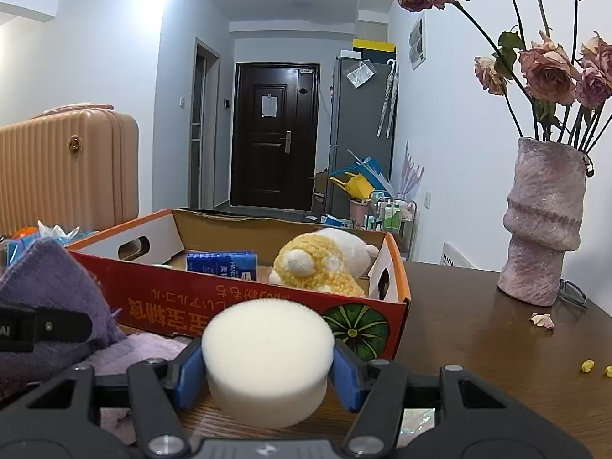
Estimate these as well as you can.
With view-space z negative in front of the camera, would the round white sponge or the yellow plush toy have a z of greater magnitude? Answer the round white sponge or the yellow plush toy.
The yellow plush toy.
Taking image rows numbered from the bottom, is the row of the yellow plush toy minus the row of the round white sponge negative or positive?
Positive.
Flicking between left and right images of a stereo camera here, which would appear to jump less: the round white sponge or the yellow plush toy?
The yellow plush toy.
